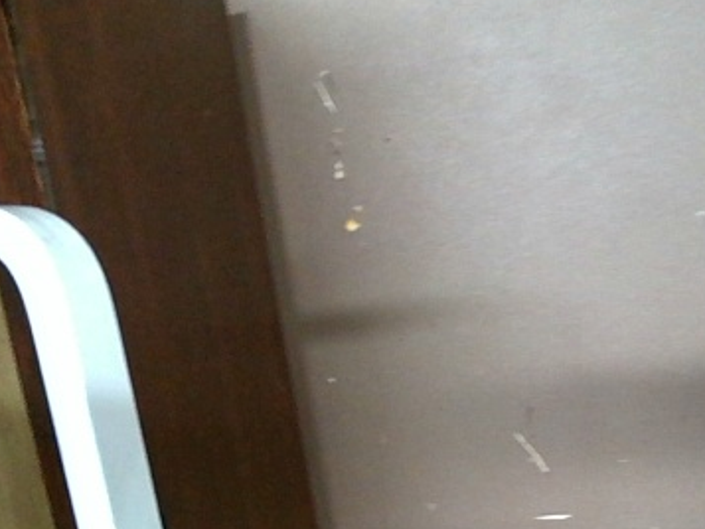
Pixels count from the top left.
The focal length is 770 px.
Question: Please tell me the depth of the handle near 76,447 as seen from the camera. A rough figure will do. Reply in plain English.
Answer: Approximately 13 cm.

Question: How much distance separates the camera from pixel 368,454? A rough figure will do. Reply in plain English.
Answer: Somewhere near 28 cm.

Question: quick q: pixel 316,145 farther from cam than pixel 664,233? Answer yes or no.
Answer: Yes

Question: How far is pixel 226,226 from me, looking through this camera? A rough figure will do. Reply in plain English.
Answer: I'd say 25 cm.

Question: Pixel 81,131 or pixel 510,506: which one is farther away from the camera? Reply in plain English.
Answer: Pixel 510,506.

Question: Estimate the real-world distance between pixel 226,226 and the handle near 76,447. A rough figure will do. Reply in plain English.
Answer: Roughly 13 cm in a straight line.

Question: How much distance lies between pixel 81,131 and pixel 141,464, point to point? A rough figure will do. Reply in plain English.
Answer: Looks like 10 cm.

